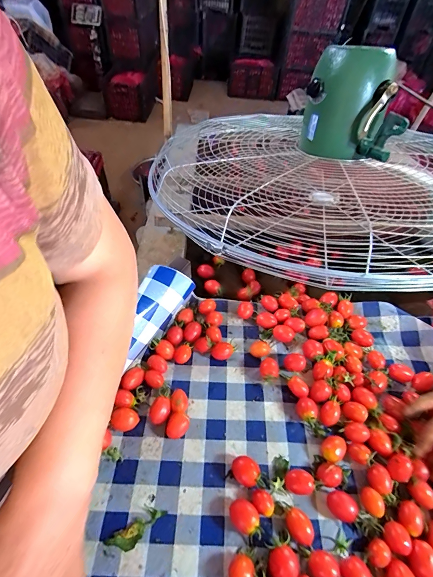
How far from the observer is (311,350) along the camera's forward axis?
1.441 feet

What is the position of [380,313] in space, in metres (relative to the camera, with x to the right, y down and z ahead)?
(0.261, 0.039, 0.496)

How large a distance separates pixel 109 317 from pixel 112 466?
0.632ft

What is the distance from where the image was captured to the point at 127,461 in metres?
0.354

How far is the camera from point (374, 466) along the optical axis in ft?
1.143

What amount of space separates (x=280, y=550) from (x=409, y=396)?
0.245 meters

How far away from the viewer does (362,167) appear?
2.326 ft

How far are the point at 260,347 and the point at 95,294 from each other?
259mm

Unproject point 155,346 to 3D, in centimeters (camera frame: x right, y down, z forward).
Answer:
(-8.5, 8.1, 43.2)

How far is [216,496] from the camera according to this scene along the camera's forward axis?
13.18 inches

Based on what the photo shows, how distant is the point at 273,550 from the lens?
0.295m

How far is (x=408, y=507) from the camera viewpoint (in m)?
0.329

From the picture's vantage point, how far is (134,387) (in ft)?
1.300

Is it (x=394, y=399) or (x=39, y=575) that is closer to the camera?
(x=39, y=575)

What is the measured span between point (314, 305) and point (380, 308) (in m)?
0.104

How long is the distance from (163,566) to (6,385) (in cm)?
25.2

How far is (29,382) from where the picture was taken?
0.591 ft

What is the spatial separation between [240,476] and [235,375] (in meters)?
0.126

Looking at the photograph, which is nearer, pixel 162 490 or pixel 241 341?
pixel 162 490

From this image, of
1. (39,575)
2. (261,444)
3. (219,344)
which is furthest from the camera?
(219,344)

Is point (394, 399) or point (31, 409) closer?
point (31, 409)

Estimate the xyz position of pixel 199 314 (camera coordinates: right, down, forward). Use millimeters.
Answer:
(-27, 41, 491)

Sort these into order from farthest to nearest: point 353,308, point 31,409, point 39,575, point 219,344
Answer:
1. point 353,308
2. point 219,344
3. point 39,575
4. point 31,409
